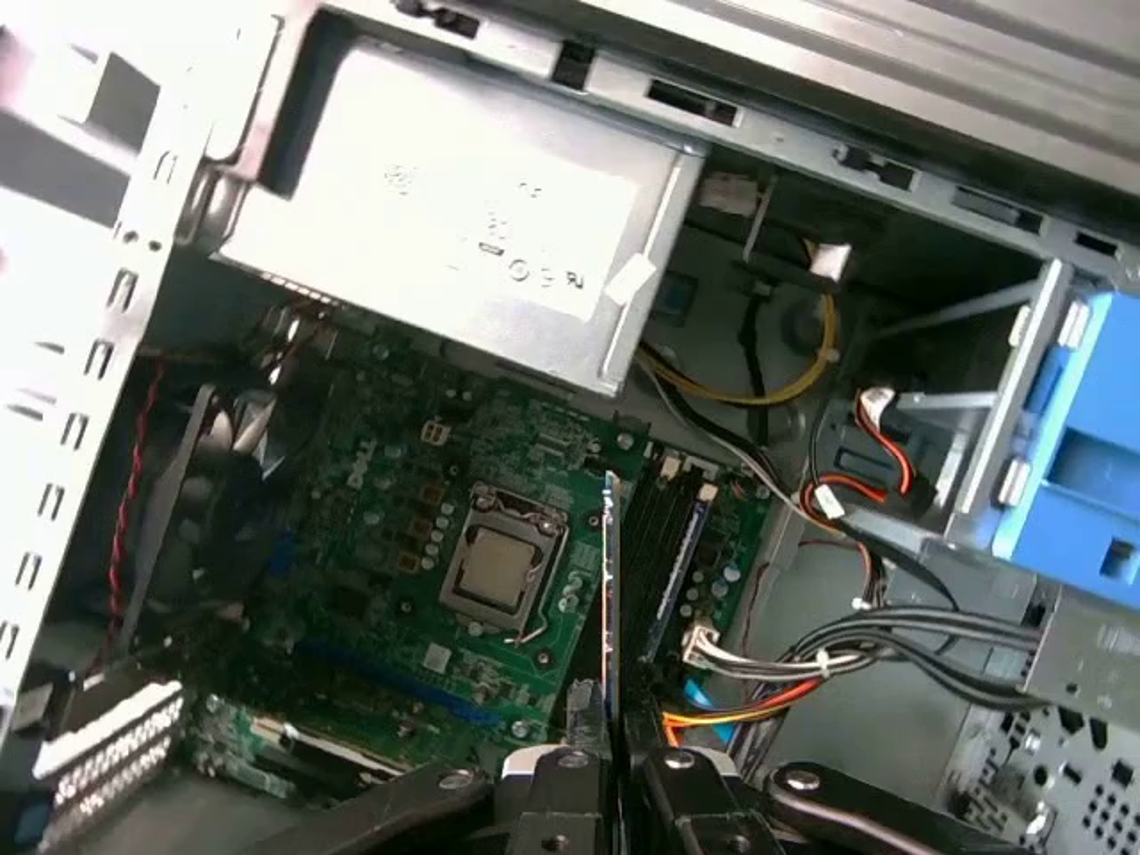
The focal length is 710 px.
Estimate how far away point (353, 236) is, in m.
0.215
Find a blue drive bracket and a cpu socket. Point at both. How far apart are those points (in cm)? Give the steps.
Blue drive bracket: at (1071, 529), depth ~ 19.6 cm
Cpu socket: at (512, 535), depth ~ 35.4 cm
Gap in the image plane ~ 17.0 cm
Depth gap = 35.4 - 19.6 = 15.8 cm
Straight-line distance = sqrt(gap in the image plane**2 + depth gap**2) = sqrt(17.0**2 + 15.8**2) = 23.2 cm
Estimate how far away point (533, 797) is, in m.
0.096
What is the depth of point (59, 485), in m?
0.206
